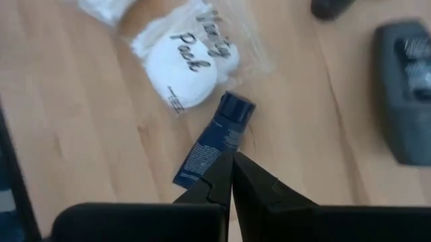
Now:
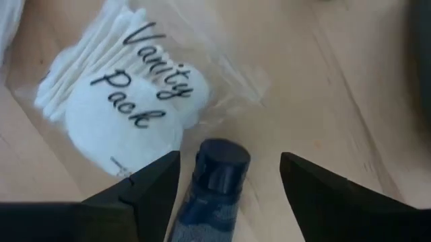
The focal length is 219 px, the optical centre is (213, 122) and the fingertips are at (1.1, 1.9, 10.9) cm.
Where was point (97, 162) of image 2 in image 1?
[159, 87]
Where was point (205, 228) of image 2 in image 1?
[214, 151]
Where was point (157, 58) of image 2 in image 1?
[214, 31]
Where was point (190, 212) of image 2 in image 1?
[208, 134]
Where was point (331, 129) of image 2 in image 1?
[314, 106]
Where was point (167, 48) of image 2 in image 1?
[221, 28]
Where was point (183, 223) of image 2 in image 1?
[200, 144]
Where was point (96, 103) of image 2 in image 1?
[170, 49]
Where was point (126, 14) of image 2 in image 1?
[201, 5]
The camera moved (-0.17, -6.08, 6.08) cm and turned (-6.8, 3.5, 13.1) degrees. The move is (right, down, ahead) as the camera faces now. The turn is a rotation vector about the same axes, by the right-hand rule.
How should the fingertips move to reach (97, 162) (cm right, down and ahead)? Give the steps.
Match in image 1: (159, 87)
Lens distortion: small
Corrected for the turn = (159, 87) rotated by (6.8, -3.5, -13.1) degrees = (133, 74)
Shift in y = 74 - 162 = -88 px
Pixels from centre = 74 - 122 = -48 px
Depth = (focal length · move down - pixels from centre · move ahead) / shift = (219 · (-6.08) - (-48) · 6.08) / (-88) = (-1331.52 - (-291.84)) / (-88) = -1039.68 / (-88) = 11.8 cm
Right of the camera = (x - centre x) · depth / focal length = (97 - 213) · 11.8 / 219 = -6.3 cm
Down from the camera = (y - centre y) · depth / focal length = (162 - 122) · 11.8 / 219 = 2.2 cm
From the fingertips = (right, down, depth) - fingertips = (-6.3, 2.2, 11.8) - (1.1, 1.9, 10.9) = (-7.4, 0.3, 0.9) cm
Between the fingers? no
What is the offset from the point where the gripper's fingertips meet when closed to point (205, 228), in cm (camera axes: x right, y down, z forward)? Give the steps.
Match in image 1: (214, 151)
Lens distortion: small
Corrected for the turn = (214, 151) rotated by (6.8, -3.5, -13.1) degrees = (204, 126)
Shift in y = 126 - 228 = -102 px
Pixels from centre = 126 - 122 = 4 px
Depth = (focal length · move down - pixels from centre · move ahead) / shift = (219 · (-6.08) - 4 · 6.08) / (-102) = (-1331.52 - 24.32) / (-102) = -1355.84 / (-102) = 13.3 cm
Right of the camera = (x - centre x) · depth / focal length = (205 - 213) · 13.3 / 219 = -0.5 cm
Down from the camera = (y - centre y) · depth / focal length = (228 - 122) · 13.3 / 219 = 6.4 cm
From the fingertips = (right, down, depth) - fingertips = (-0.5, 6.4, 13.3) - (1.1, 1.9, 10.9) = (-1.6, 4.5, 2.4) cm
Between the fingers? no
